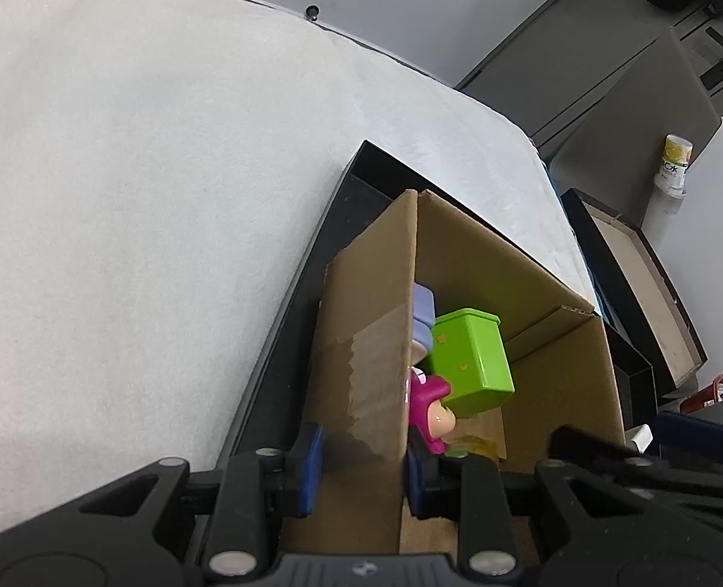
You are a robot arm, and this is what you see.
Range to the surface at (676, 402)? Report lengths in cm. 62.1 cm.
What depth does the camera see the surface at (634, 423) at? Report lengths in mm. 415 mm.
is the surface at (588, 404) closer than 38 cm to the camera Yes.
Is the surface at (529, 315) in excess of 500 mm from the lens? No.
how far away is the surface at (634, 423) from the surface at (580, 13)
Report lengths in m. 1.346 m.
